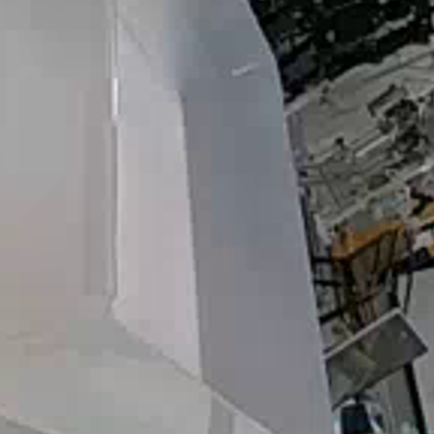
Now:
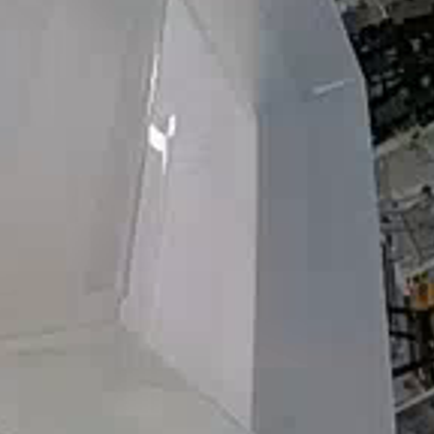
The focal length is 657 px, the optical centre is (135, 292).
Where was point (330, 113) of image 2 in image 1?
[247, 92]
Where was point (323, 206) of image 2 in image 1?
[249, 179]
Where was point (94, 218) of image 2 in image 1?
[79, 230]
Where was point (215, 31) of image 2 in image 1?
[137, 23]
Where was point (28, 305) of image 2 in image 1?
[31, 305]
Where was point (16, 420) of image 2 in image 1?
[14, 399]
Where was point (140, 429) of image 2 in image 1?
[122, 395]
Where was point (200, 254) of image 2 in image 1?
[144, 234]
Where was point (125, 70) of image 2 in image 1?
[86, 101]
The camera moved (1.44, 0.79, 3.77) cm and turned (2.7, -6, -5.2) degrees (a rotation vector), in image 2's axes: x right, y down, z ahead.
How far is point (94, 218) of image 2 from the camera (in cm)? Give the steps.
Same point in image 1: (79, 230)
Lens distortion: small
With the camera's turn undone = (79, 230) rotated by (-2.7, 6, 5.2) degrees = (152, 260)
Disparity in x = 152 − 94 = 58 px
Pixels from centre = 152 − 135 = 17 px
Depth = (focal length × move right − pixels from centre × move ahead) / disparity = (657 × 1.44 − 17 × 3.77) / 58 = (946.08 − 64.09) / 58 = 881.99 / 58 = 15.2 cm
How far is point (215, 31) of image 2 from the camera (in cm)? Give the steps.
Same point in image 1: (137, 23)
Lens distortion: small
With the camera's turn undone = (137, 23) rotated by (-2.7, 6, 5.2) degrees = (228, 61)
Disparity in y = 61 − 31 = 30 px
Pixels from centre = 61 − 292 = -231 px
Depth = (focal length × move down − pixels from centre × move ahead) / disparity = (657 × 0.79 − (-231) × 3.77) / 30 = (519.03 − (-870.87)) / 30 = 1389.9 / 30 = 46.3 cm
